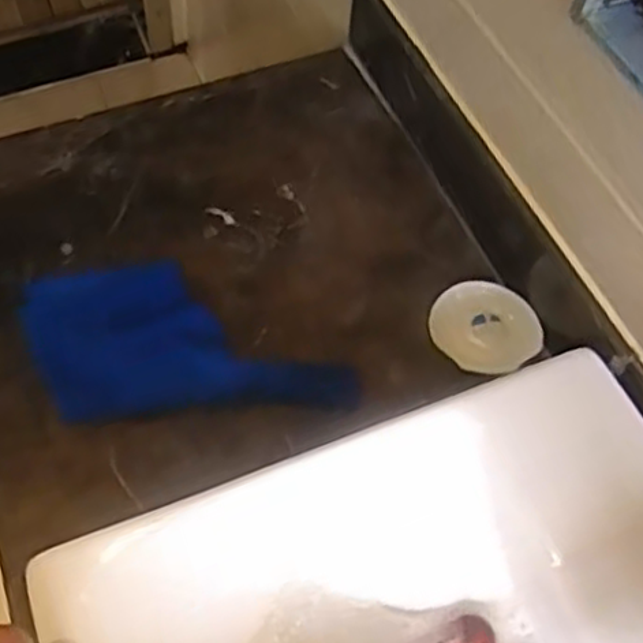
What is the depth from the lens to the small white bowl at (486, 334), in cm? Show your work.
Opposite edges: (428, 329), (543, 329)
Physical size parallel to the image plane ≈ 10.5 cm
Size in the image = 543 − 428 = 115 px
Focal length ≈ 860 px
Depth = focal length × physical size ÷ size in the image = 860 × 10.5 ÷ 115 = 78.5 cm
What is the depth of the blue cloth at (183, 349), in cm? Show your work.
Opposite edges: (43, 384), (351, 369)
Physical size parallel to the image plane ≈ 27.5 cm
Size in the image = √((351 − 43)² + (384 − 369)²) = 308 px
Depth = focal length × physical size ÷ size in the image = 860 × 27.5 ÷ 308 = 76.8 cm
